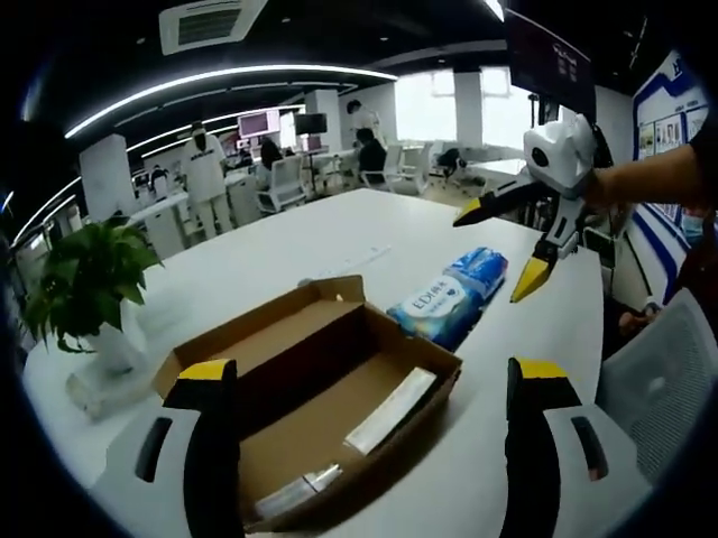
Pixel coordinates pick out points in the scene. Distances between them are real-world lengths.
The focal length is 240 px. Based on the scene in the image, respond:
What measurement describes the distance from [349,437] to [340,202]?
98.3 cm

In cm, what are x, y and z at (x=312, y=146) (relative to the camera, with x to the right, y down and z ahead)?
(-92.7, -188.1, 355.7)

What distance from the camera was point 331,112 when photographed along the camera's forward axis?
5818mm

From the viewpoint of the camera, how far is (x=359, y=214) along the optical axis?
34.92 inches

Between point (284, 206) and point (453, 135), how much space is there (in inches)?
159.94

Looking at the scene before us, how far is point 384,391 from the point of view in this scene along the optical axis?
28.1 centimetres

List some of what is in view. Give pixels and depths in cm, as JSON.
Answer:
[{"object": "open shoe box", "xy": [309, 398], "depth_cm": 27.4}]

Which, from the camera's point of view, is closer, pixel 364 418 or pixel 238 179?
pixel 364 418

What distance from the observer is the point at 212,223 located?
2.271 meters

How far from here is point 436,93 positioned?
4.284 metres

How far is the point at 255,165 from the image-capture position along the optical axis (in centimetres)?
281.0

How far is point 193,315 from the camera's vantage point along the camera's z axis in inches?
16.58

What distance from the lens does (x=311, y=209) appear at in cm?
100.4

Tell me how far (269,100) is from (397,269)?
23.620ft

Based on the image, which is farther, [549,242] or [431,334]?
[431,334]

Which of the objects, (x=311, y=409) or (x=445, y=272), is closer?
(x=311, y=409)

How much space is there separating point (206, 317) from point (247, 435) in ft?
0.981

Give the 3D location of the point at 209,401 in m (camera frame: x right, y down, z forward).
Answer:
(-0.059, 0.053, 0.061)
